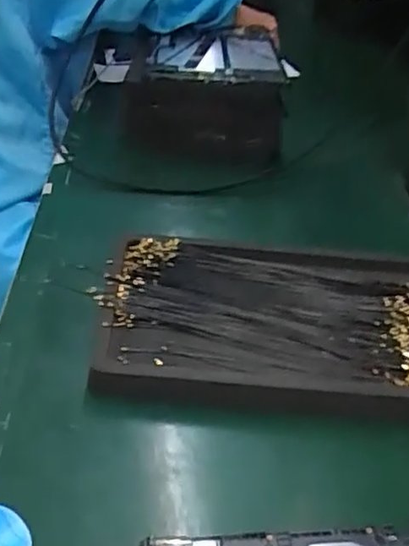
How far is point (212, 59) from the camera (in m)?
0.721
